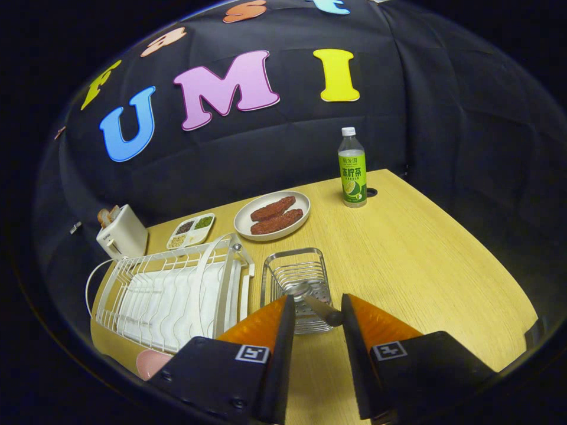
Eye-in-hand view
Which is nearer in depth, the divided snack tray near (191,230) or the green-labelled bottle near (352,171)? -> the green-labelled bottle
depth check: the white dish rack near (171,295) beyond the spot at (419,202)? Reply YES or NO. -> NO
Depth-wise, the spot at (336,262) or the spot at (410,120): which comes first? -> the spot at (336,262)
